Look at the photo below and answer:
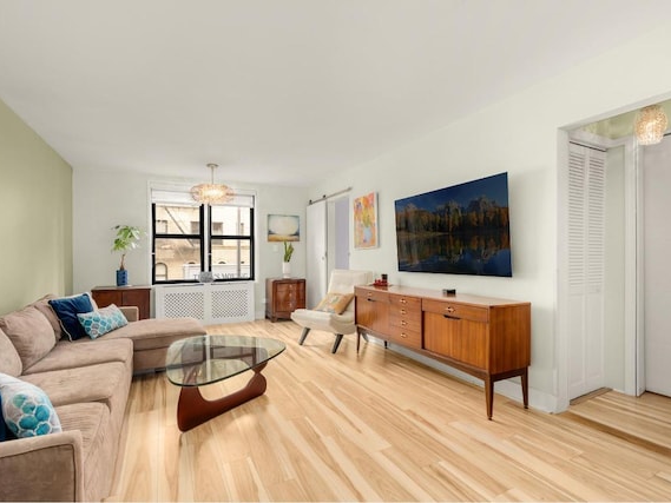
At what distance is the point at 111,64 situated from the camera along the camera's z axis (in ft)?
7.67

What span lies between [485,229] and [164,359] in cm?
308

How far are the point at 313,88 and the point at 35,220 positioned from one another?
9.94 feet

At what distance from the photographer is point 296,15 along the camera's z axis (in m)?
1.88

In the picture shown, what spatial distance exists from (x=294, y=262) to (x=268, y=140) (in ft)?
9.73

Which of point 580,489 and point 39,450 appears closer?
point 39,450

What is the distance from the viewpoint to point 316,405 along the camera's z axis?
2.71 meters

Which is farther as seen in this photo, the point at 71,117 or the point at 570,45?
the point at 71,117

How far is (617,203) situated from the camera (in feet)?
9.93

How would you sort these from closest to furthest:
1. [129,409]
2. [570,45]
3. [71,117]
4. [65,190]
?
[570,45] < [129,409] < [71,117] < [65,190]

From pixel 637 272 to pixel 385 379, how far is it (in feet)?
7.38

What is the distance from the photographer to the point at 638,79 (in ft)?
7.03

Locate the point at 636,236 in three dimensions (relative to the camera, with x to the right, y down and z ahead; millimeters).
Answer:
(2439, -125, 2946)

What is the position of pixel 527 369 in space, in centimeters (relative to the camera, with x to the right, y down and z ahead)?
(143, 88, 270)

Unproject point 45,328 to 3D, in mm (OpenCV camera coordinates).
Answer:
(-2185, 577, 2727)

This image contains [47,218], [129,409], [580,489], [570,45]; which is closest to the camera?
[580,489]

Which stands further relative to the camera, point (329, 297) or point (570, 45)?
point (329, 297)

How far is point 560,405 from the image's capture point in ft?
8.52

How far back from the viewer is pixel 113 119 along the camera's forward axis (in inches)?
130

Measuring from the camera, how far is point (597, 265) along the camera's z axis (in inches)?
117

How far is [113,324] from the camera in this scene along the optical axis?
3.45 metres

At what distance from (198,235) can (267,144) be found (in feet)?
8.59

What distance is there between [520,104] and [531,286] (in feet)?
4.64
